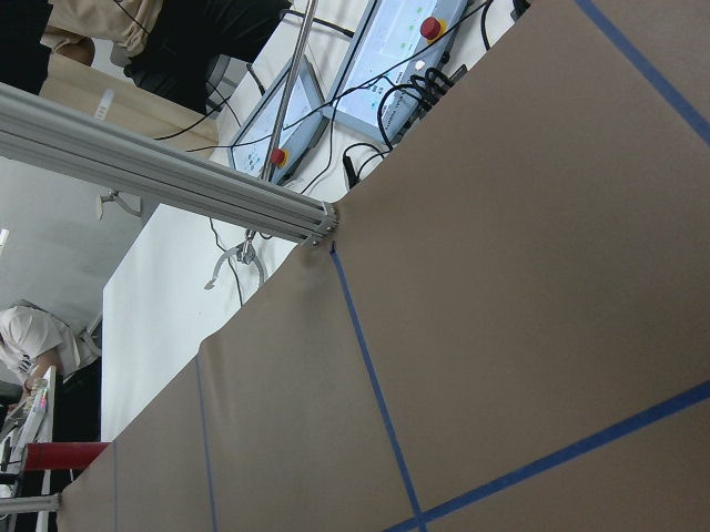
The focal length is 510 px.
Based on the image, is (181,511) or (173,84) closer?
(181,511)

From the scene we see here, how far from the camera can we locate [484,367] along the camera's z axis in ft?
1.602

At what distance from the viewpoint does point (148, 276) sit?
1.494 metres

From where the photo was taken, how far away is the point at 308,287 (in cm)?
72.1

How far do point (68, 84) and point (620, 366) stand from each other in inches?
46.22

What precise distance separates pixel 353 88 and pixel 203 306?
0.619 meters

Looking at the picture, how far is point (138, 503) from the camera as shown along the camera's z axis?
994 mm

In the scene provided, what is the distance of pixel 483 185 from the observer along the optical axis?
20.98 inches

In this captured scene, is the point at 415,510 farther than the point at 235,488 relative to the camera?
No

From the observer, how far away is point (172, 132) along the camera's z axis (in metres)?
1.260

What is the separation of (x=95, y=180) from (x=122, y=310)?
1.184m

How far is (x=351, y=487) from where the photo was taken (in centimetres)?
58.5

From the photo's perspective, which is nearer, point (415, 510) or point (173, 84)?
point (415, 510)

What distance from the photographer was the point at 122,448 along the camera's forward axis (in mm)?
1108

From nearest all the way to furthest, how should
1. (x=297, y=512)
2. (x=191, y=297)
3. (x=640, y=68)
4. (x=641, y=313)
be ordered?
(x=641, y=313) < (x=640, y=68) < (x=297, y=512) < (x=191, y=297)

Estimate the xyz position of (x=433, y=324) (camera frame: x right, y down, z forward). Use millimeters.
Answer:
(82, 64, 544)

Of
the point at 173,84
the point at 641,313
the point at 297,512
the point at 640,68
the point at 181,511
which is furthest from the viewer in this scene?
the point at 173,84

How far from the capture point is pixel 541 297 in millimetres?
459

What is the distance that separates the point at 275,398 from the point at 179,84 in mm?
1155

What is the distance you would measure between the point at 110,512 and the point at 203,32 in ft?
4.103

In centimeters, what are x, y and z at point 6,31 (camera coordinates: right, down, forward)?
(-67.0, -44.6, 97.4)

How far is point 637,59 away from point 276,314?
21.57 inches

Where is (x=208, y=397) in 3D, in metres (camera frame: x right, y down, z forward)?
(-0.252, 0.226, 0.872)
